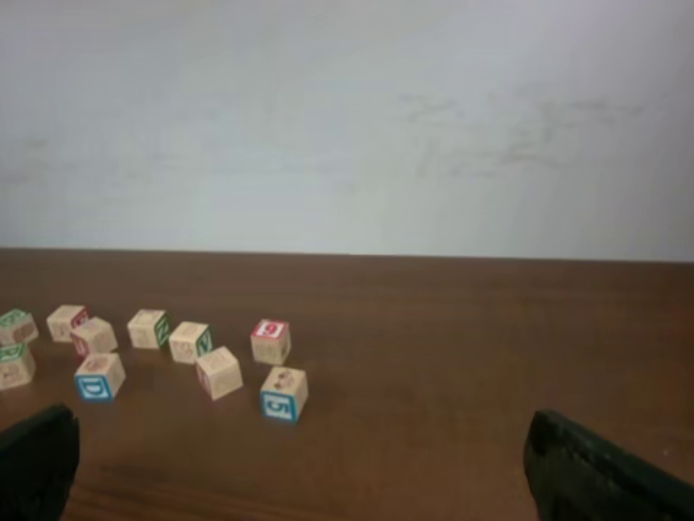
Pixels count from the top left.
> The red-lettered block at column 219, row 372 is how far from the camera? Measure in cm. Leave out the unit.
40.3
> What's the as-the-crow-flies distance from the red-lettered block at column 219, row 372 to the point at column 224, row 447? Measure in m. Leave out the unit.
0.065
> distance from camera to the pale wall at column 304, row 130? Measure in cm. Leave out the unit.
59.2
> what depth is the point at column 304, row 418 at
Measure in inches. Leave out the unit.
15.4
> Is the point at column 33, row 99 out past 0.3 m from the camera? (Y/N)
Y
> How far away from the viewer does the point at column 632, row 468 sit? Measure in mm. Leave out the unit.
73
